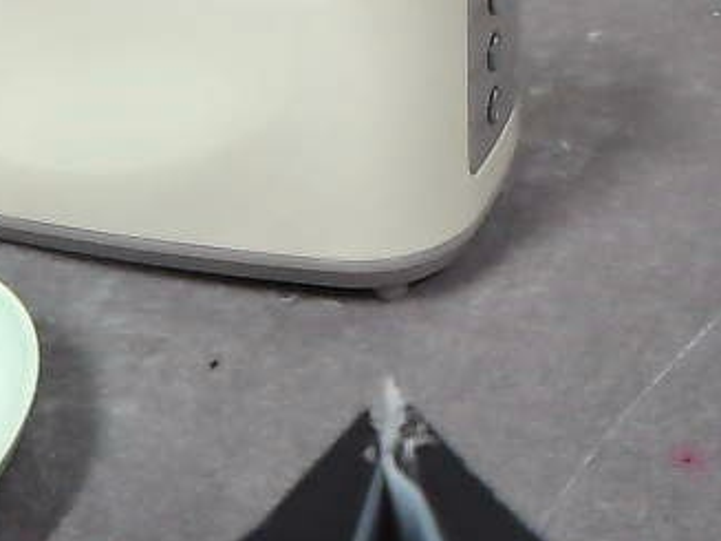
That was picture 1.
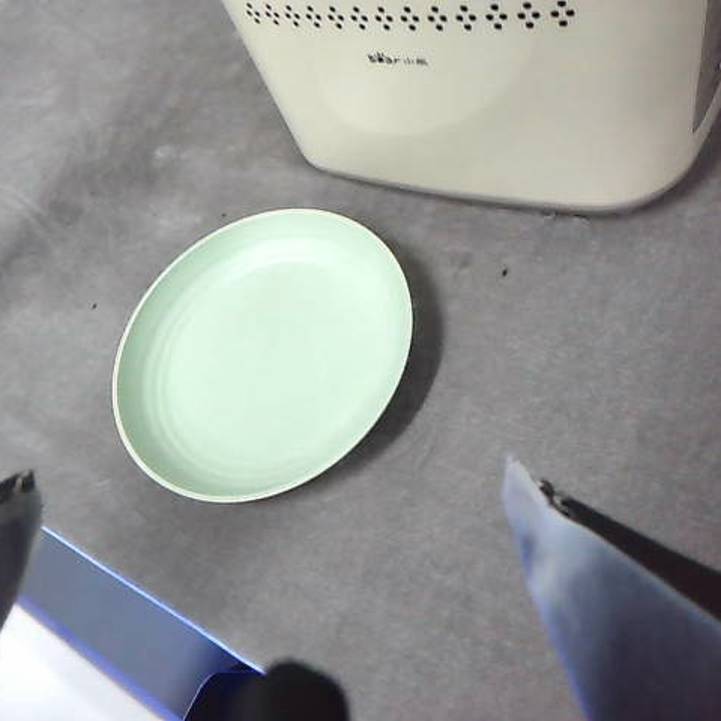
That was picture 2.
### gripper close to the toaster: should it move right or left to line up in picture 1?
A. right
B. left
B

